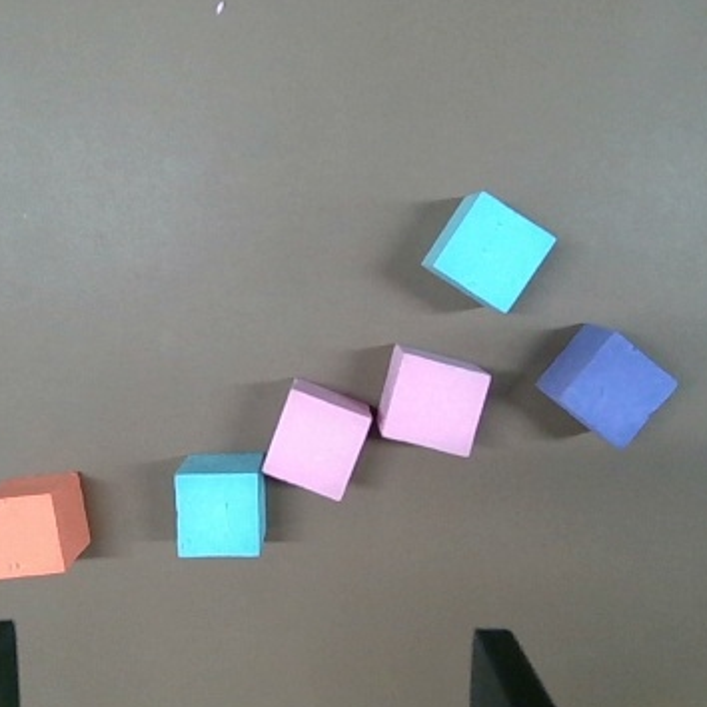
If the orange block at <28, 526> were picked up and set down at the light blue block at <218, 504>, which way would it have moved across the image: left or right?
(A) right
(B) left
Answer: (A) right
Hey, if I nudge the gripper 20cm forward, are the fingertips going to end up short of the orange block at <28, 526>?
(A) Yes
(B) No
Answer: (A) Yes
